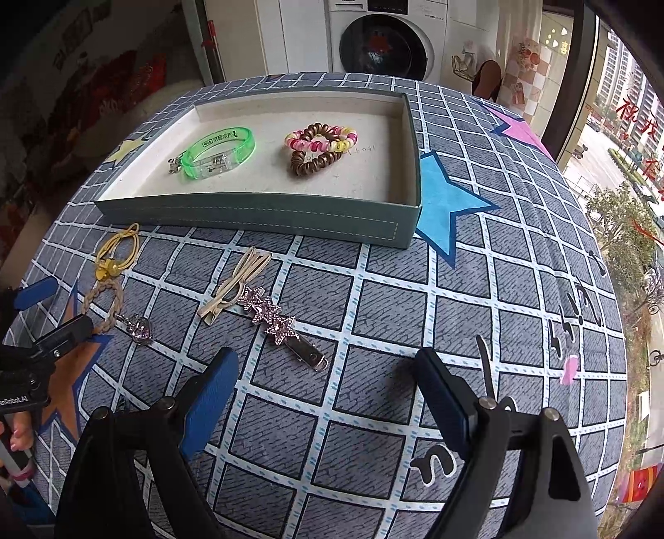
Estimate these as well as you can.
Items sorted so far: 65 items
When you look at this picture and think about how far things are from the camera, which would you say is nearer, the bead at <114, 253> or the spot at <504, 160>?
Going with the bead at <114, 253>.
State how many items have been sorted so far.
So far, 65 items have been sorted.
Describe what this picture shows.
A robot's grippers hover over a table with a dark checked cloth, where hair accessories lie in front of a shallow box holding a green wristband and coiled hair ties.
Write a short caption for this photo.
Robot grippers poised to tidy hair accessories into a box.
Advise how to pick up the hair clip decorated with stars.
Grip gently across its narrow middle.
